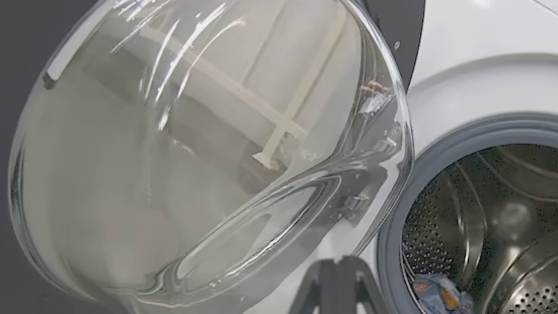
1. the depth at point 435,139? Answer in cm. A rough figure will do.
52
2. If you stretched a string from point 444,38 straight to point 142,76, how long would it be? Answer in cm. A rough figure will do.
35
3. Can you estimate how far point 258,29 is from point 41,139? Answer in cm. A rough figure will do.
11
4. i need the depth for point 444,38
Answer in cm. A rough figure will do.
49
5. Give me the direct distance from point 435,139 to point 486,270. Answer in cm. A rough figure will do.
38
